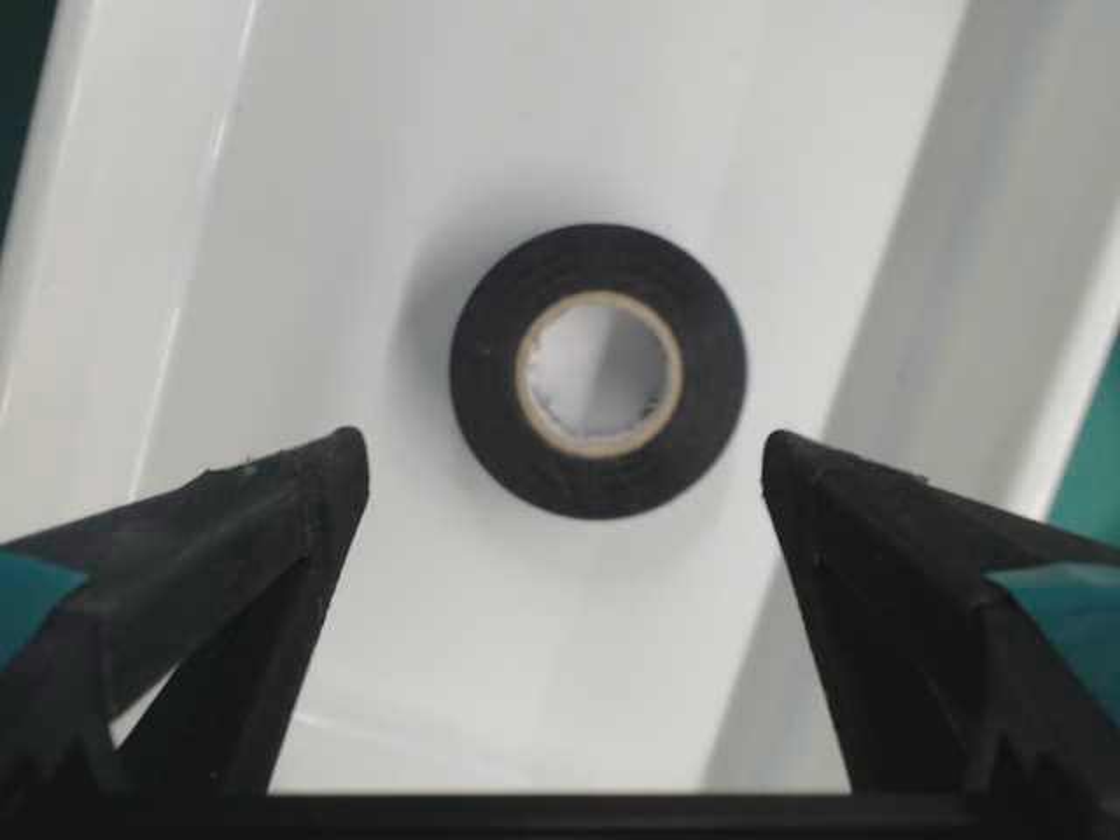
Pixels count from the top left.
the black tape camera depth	23.9 cm.
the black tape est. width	6.4 cm.
